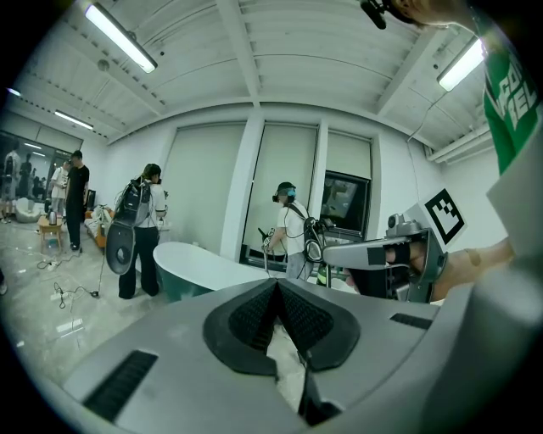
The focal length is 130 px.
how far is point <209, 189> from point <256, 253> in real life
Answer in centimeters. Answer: approximately 116 centimetres
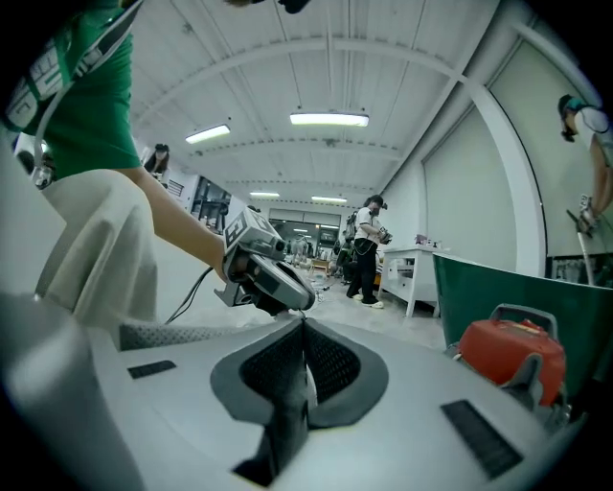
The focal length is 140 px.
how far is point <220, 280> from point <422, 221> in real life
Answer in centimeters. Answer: approximately 291 centimetres
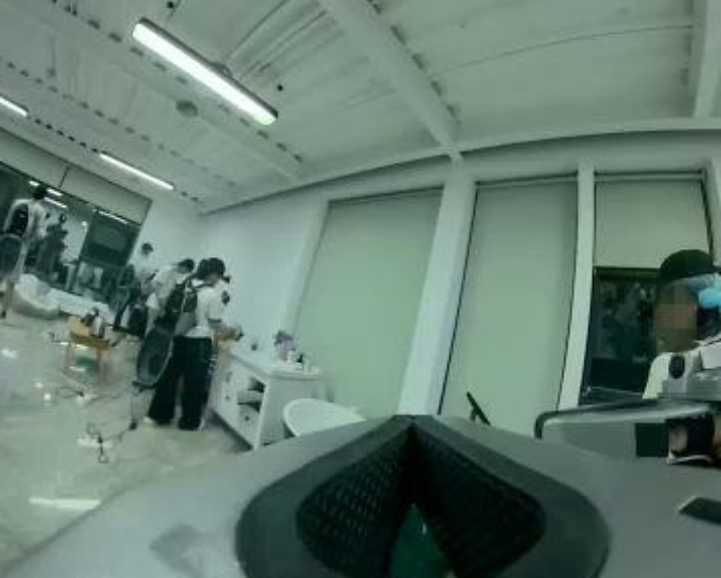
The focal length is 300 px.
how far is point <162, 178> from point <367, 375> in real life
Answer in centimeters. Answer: approximately 410 centimetres
